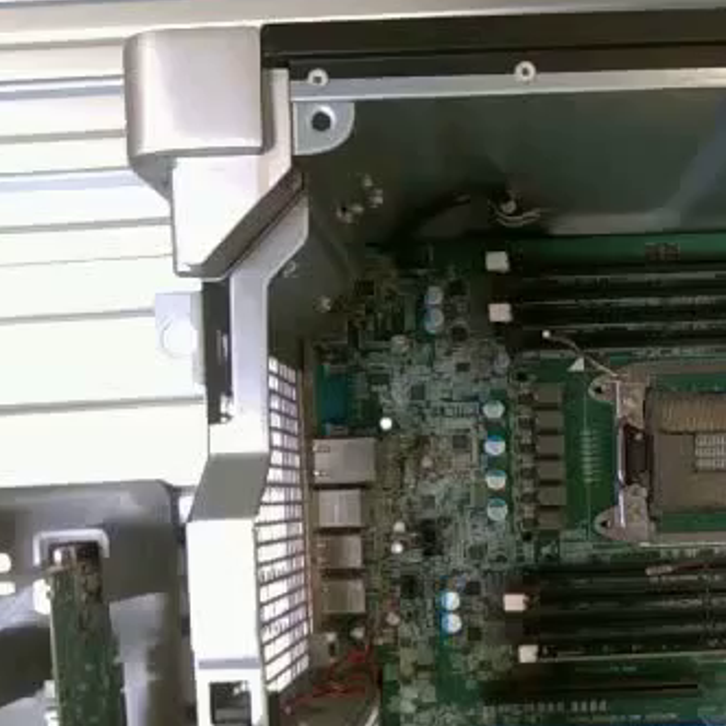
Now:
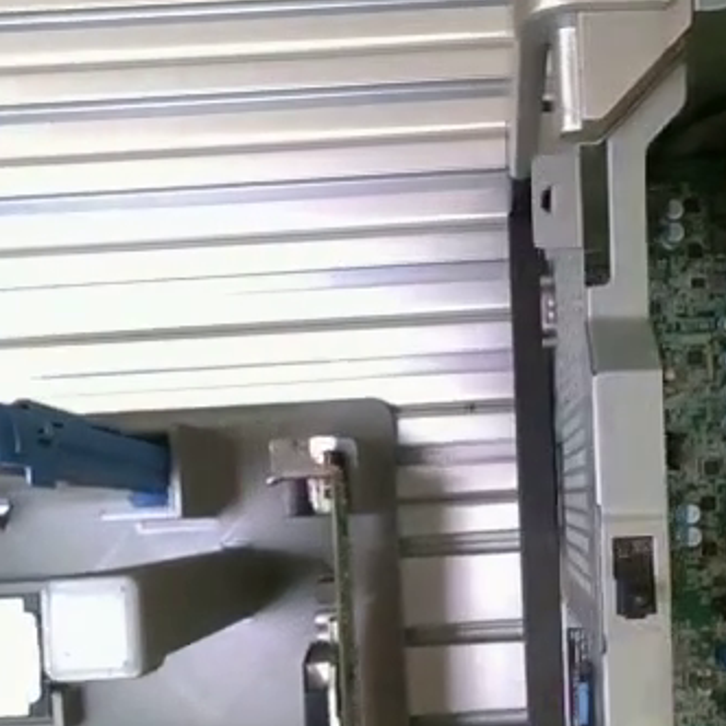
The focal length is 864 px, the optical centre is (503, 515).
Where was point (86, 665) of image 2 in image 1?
out of view
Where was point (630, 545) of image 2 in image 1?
[227, 690]
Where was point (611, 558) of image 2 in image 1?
[208, 702]
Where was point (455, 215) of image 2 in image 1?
hidden
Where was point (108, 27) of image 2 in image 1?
out of view
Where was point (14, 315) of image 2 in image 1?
out of view
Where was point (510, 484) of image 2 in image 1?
hidden
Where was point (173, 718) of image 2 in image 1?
out of view
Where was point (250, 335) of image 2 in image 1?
[30, 416]
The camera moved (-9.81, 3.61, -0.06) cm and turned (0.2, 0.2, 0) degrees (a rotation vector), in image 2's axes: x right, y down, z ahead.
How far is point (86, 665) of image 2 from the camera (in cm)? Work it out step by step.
In image 1: out of view, so can't triangulate
Depth by eye ~ 23.1 cm
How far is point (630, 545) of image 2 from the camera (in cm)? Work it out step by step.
In image 1: (227, 690)
Lens distortion: small
Without the rotation = (227, 690) rotated by (-0.2, -0.2, 0) degrees = (223, 693)
Parallax in x = 223 - 630 = -407 px
Pixels from centre = 223 - 503 = -280 px
Depth = (focal length * move right - pixels from centre * move ahead) / parallax = (864 * (-9.81) - (-280) * (-0.06)) / (-407) = (-8475.84 - 16.8) / (-407) = -8492.64 / (-407) = 20.9 cm
